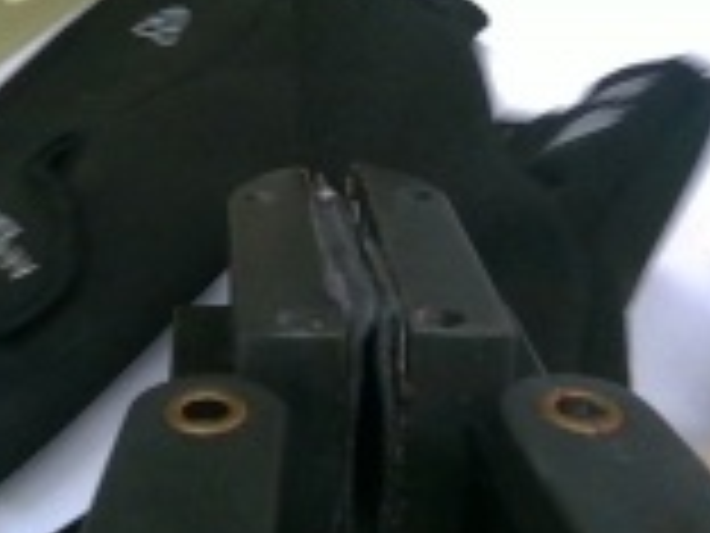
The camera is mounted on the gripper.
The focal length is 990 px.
The black glove seen at <552, 138> is at a depth of 0.240 meters.
Measured from the camera, the spot at <134, 70> is 0.261 meters away.
The depth gap between the spot at <593, 416> and the farther spot at <2, 129> is 0.185 meters.
The depth of the spot at <147, 353> is 0.229 meters.
